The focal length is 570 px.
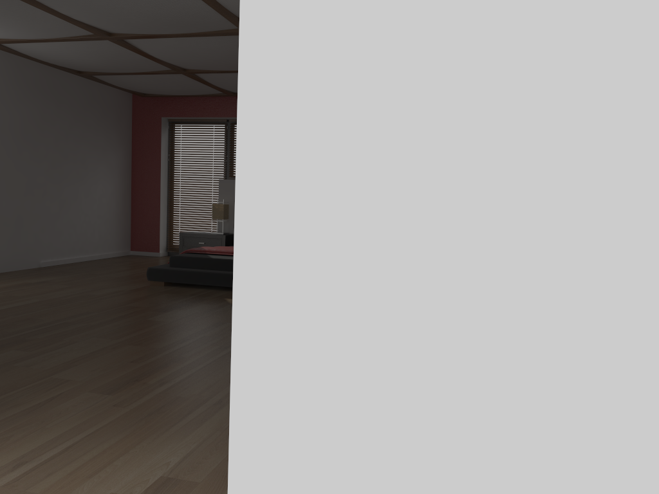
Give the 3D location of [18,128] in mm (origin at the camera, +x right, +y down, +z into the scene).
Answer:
(-3563, -1360, 6535)

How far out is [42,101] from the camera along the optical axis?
687 cm

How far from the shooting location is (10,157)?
6.45 m

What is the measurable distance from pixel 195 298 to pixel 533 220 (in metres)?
4.35

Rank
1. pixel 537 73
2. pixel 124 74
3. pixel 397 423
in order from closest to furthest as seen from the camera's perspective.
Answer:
pixel 537 73 → pixel 397 423 → pixel 124 74

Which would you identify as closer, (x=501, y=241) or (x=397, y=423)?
(x=501, y=241)

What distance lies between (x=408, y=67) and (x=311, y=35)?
0.26 meters

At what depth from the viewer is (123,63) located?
20.1 ft

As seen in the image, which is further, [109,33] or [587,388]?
[109,33]

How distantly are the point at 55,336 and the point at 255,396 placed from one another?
8.89ft

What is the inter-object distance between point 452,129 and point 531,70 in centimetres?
21

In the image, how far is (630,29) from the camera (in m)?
1.23

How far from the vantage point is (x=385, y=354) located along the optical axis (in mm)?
1413

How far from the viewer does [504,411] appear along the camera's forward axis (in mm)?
1353

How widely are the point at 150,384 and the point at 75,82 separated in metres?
5.90

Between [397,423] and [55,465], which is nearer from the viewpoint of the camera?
[397,423]

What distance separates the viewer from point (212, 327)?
4125mm

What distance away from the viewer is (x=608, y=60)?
49.1 inches

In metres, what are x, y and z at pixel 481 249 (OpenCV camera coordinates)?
(0.36, 0.01, 1.34)

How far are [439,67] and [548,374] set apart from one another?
758 millimetres

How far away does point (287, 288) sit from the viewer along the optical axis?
147 centimetres

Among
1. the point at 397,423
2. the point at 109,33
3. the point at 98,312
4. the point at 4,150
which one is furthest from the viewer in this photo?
the point at 4,150

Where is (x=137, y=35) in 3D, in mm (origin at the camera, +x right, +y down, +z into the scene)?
(-1732, -1906, 5145)
